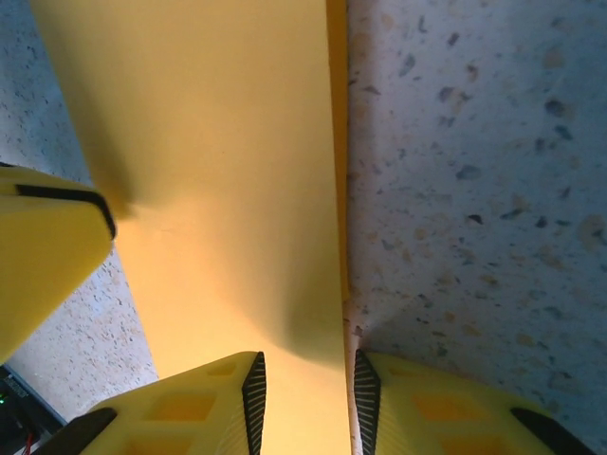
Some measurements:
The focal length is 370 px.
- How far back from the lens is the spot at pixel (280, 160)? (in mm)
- roughly 79 millimetres
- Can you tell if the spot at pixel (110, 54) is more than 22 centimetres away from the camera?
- no
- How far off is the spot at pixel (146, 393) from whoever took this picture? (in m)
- roughly 0.067 metres
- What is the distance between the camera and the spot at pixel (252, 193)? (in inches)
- roughly 3.4 inches
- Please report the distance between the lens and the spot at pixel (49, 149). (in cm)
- roughly 14.5 centimetres
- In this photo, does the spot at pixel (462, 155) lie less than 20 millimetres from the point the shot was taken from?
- no
